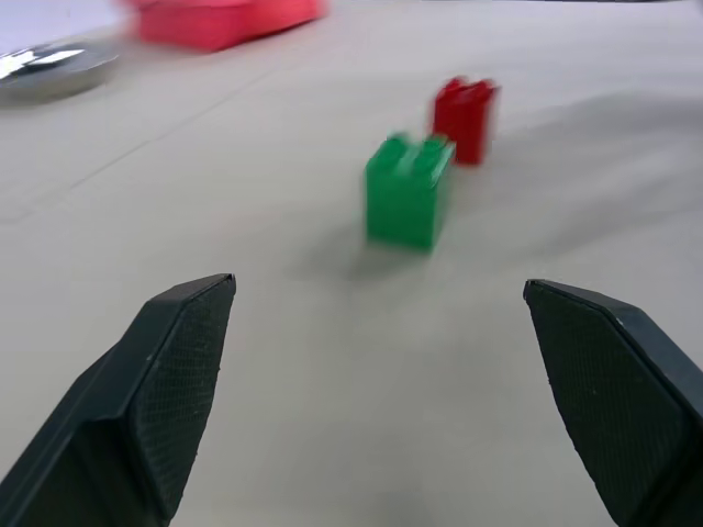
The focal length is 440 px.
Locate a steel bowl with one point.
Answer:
(55, 68)

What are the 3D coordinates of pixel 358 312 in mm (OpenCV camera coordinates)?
(3, 19, 177)

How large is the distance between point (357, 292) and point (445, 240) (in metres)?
0.057

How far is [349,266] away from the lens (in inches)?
8.00

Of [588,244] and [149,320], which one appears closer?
[149,320]

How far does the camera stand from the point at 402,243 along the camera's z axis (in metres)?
0.211

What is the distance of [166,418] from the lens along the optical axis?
0.065 meters

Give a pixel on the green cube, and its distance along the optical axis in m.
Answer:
(406,194), 0.195 m

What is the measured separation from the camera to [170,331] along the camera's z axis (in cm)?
6.8

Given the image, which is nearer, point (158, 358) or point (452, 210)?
point (158, 358)

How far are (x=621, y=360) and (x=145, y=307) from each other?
0.080 metres

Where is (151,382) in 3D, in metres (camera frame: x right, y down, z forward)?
(-0.029, 0.017, 0.061)

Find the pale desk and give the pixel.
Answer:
[276,417]

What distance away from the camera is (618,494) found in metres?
0.067

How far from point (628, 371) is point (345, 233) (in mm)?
168

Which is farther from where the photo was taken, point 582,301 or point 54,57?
point 54,57

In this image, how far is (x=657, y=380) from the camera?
0.204 feet

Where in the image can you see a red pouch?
[225, 17]

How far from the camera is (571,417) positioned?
0.081 metres

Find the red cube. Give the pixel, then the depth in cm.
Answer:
(464, 116), 25.9 cm

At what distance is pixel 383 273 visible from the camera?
19.7cm
